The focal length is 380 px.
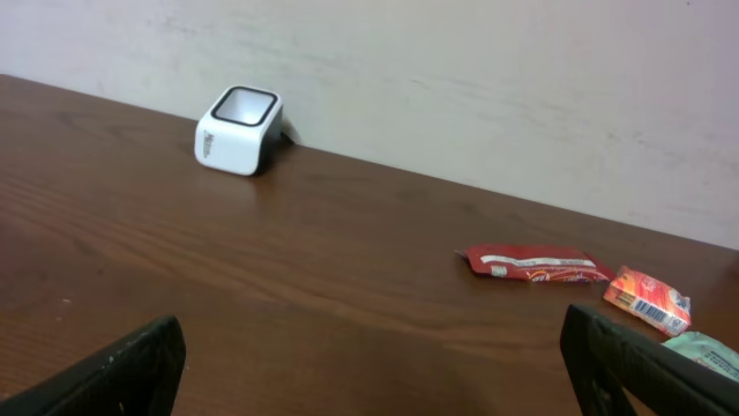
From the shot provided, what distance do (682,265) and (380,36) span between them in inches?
20.48

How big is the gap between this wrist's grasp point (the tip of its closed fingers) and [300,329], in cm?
22.0

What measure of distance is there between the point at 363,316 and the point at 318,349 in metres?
0.05

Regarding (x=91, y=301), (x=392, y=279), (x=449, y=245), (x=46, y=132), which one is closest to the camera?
(x=91, y=301)

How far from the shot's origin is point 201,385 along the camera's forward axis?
24.6 centimetres

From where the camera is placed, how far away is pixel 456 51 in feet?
1.70

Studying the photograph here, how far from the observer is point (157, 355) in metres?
0.08

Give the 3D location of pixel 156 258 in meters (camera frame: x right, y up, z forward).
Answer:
(-0.190, -0.047, 0.338)

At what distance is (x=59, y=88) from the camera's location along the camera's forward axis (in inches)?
25.17

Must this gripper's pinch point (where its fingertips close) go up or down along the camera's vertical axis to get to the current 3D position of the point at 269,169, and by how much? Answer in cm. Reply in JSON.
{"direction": "up", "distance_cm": 8.7}

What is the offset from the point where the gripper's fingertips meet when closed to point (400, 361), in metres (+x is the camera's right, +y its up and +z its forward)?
(0.027, -0.085, 0.196)

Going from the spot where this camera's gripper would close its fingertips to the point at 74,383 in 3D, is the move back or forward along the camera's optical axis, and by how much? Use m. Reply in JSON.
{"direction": "back", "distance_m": 0.031}

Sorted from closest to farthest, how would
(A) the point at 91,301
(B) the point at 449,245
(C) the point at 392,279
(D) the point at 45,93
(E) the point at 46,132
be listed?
(A) the point at 91,301 → (C) the point at 392,279 → (B) the point at 449,245 → (E) the point at 46,132 → (D) the point at 45,93

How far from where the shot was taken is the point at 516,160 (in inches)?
22.50

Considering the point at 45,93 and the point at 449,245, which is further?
the point at 45,93

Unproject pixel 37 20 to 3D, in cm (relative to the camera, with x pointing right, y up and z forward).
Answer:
(-53.9, 30.6, 61.0)

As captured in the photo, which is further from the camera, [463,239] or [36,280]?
[463,239]

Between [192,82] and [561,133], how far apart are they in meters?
0.58

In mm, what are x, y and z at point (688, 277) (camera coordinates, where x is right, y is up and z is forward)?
(417, -92, 479)

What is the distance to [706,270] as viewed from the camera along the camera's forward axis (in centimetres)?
50.2

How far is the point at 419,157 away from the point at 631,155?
30.6 cm

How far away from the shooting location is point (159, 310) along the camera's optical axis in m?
0.29

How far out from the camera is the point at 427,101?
55.5cm

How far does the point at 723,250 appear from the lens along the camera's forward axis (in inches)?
22.34

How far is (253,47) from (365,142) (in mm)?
222

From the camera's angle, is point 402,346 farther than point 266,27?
No

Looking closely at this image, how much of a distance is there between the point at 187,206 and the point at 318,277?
7.01 inches
